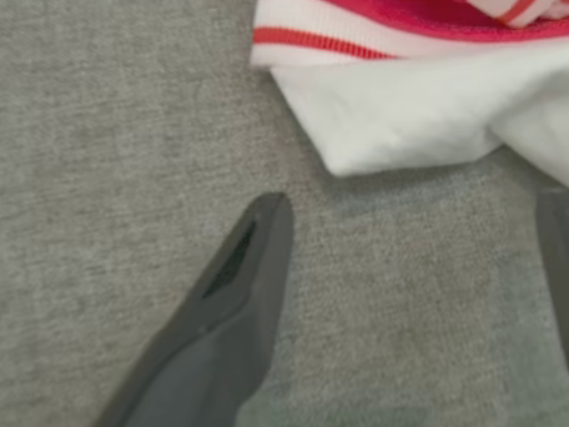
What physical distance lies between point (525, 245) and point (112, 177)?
0.084 metres

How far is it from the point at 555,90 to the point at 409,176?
0.037m

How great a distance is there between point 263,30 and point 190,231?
41 mm

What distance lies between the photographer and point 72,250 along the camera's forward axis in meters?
0.123

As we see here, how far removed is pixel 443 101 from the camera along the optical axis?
105 mm

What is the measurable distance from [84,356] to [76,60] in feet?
0.191

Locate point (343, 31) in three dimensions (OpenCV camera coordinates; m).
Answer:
(0.011, -0.036, 0.119)

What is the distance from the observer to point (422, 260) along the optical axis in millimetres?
123

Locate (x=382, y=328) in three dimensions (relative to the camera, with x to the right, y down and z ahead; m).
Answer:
(0.019, 0.023, 0.120)

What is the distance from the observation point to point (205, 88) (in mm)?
131

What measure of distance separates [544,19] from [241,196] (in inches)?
2.85

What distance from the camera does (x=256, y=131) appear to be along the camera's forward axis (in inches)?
5.07

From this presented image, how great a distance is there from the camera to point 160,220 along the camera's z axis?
0.124 m

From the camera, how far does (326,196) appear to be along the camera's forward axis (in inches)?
4.95

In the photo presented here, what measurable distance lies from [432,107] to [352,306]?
0.042 m

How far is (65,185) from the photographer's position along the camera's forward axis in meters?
0.126

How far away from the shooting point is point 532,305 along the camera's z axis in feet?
0.396

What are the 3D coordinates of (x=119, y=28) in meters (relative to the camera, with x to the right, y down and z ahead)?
(-0.034, -0.039, 0.135)
